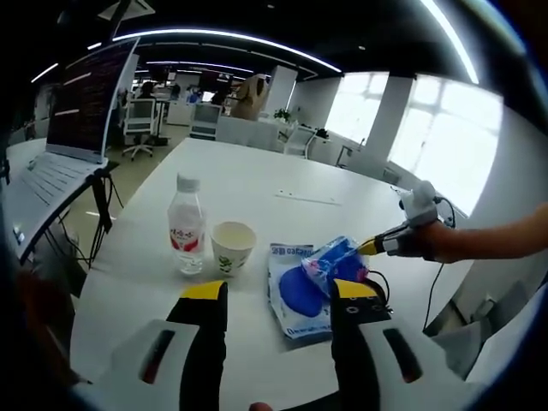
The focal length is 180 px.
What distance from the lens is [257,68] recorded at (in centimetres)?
510.4

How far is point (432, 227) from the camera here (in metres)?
0.24

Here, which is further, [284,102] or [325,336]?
[284,102]

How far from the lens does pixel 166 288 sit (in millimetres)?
229

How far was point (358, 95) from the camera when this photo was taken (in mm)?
3319

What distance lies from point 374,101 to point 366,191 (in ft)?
10.20

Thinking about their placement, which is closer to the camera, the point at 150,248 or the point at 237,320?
the point at 237,320

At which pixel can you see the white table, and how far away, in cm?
(257, 184), 66.2 cm

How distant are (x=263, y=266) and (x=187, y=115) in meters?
5.59

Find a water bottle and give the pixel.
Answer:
[186,227]

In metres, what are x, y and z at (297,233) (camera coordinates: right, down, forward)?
(0.048, 0.076, 0.474)

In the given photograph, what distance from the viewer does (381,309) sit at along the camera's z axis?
7.0 cm

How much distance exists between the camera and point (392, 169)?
2534 mm

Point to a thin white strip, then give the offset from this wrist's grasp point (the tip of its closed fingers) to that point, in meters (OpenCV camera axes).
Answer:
(306, 199), offset (0.106, -0.071, 0.551)

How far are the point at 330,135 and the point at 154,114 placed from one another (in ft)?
12.41

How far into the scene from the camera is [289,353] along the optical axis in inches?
7.90

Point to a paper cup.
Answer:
(233,247)

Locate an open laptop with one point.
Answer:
(77,111)

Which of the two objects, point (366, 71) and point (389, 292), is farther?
point (366, 71)

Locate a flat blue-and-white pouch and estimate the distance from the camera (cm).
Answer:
[295,295], 29.0 cm

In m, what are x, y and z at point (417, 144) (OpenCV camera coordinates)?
(2.167, -0.947, 2.114)

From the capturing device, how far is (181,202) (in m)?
0.21

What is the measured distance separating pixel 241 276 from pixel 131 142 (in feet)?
11.86
